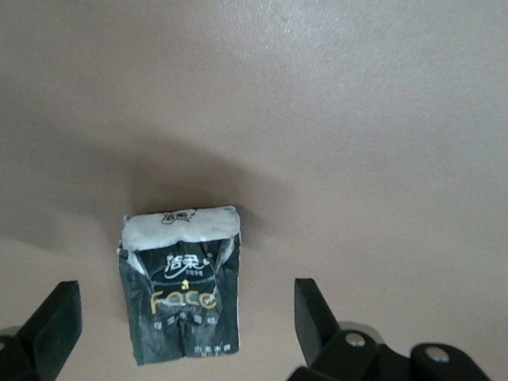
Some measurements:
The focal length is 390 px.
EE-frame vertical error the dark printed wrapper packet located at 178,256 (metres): 0.015 up
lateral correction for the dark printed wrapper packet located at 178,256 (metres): 0.004 to the left
